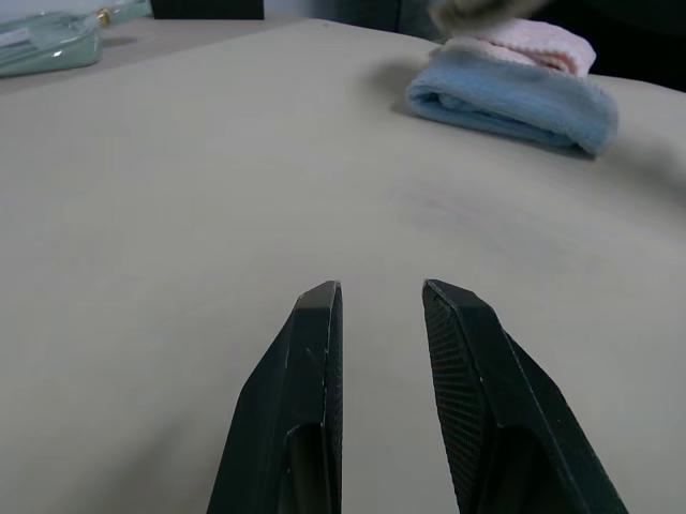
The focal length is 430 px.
(1) Which one is closer up, the pale pink towel @ (524, 41) or the point at (123, 477)? Answer in a sentence.
Solution: Between the point at (123, 477) and the pale pink towel @ (524, 41), the nearer to the camera turns out to be the point at (123, 477).
(2) Which one is closer up, the point at (665, 169) or the point at (485, 339)? Answer in a sentence.
Solution: Between the point at (485, 339) and the point at (665, 169), the nearer to the camera turns out to be the point at (485, 339).
(3) Which one is closer up, the point at (17, 57) or the point at (659, 174)? Answer in a sentence.
Solution: Between the point at (659, 174) and the point at (17, 57), the nearer to the camera turns out to be the point at (659, 174).
(4) The point at (65, 55) is how far from the camera? Answer in a sentence.
Solution: In this image, the depth of the point at (65, 55) is roughly 41.6 cm.
(5) Need depth of the point at (421, 112) from the camera. Answer in a sentence.
Solution: In this image, the depth of the point at (421, 112) is roughly 37.2 cm.
(6) Give an estimate of the distance between the point at (17, 57) and the pale pink towel @ (524, 41). Answer in a sentence.
Solution: Measured point to point, the point at (17, 57) and the pale pink towel @ (524, 41) are 51.5 cm apart.
